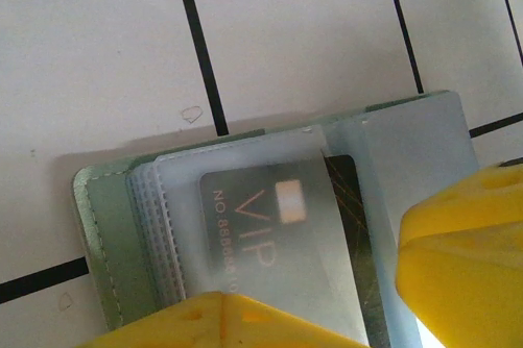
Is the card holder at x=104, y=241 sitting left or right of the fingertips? left
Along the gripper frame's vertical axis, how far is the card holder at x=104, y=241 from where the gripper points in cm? up: 1.6
